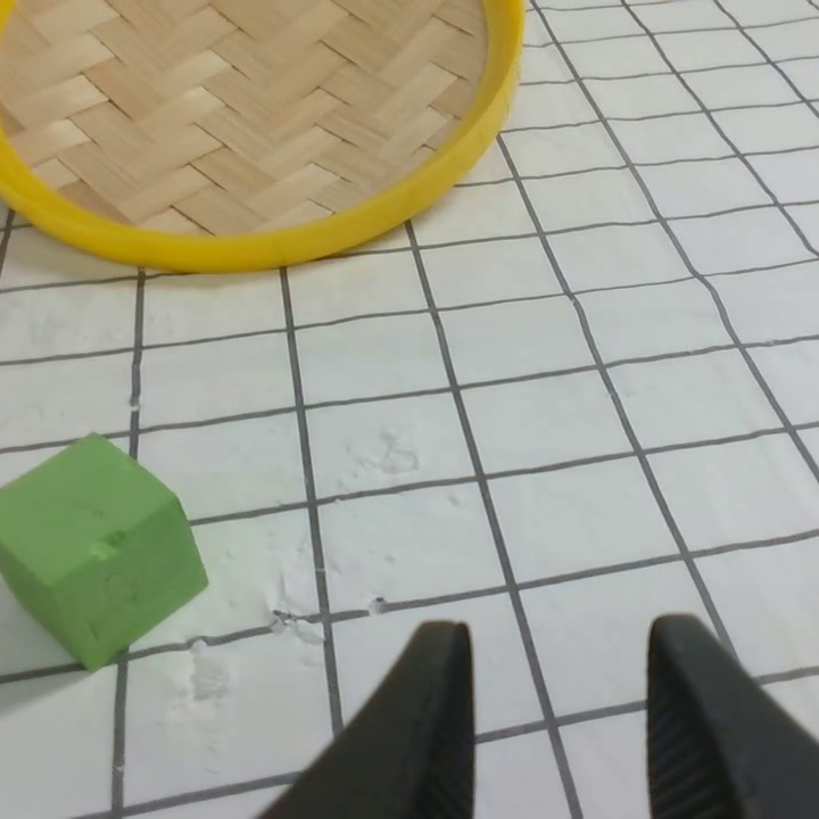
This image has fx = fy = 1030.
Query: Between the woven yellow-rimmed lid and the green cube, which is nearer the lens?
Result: green cube
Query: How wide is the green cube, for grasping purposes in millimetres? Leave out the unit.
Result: 47
